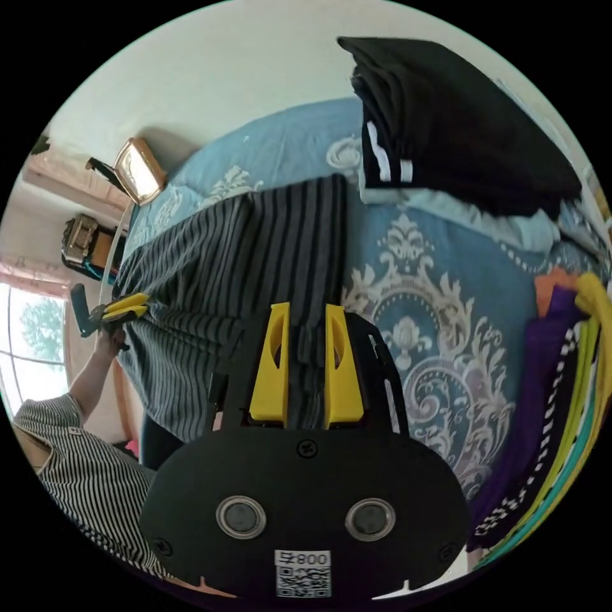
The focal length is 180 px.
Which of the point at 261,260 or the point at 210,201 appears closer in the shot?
the point at 261,260

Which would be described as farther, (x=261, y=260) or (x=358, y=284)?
(x=261, y=260)

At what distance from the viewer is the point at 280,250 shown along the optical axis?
0.236m

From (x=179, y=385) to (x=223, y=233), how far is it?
30.1 centimetres

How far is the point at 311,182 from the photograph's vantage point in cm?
23.4

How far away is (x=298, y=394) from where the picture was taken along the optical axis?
19.1 cm

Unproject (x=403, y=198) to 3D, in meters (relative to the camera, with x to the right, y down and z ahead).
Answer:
(0.117, -0.139, 0.177)

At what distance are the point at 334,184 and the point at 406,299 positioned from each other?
0.183 m

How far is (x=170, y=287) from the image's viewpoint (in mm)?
306

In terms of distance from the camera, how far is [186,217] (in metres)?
0.371

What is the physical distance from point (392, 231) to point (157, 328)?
476 millimetres

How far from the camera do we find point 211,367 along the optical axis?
24.0cm

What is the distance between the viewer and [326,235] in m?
0.214

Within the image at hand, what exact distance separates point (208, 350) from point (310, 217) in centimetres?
24.7

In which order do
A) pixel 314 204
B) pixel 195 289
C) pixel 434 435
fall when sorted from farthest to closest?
pixel 195 289 > pixel 314 204 > pixel 434 435

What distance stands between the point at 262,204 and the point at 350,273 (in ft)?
0.638

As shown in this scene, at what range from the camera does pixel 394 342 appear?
17.7cm

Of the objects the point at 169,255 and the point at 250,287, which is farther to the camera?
the point at 169,255

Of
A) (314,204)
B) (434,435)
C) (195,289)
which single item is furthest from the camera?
(195,289)

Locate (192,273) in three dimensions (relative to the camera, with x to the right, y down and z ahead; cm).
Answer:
(-22.2, -7.2, 29.5)

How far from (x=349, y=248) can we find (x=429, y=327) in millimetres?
129

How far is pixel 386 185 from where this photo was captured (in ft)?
0.513

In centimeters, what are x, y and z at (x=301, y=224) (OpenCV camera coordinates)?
(-1.0, -11.9, 23.0)
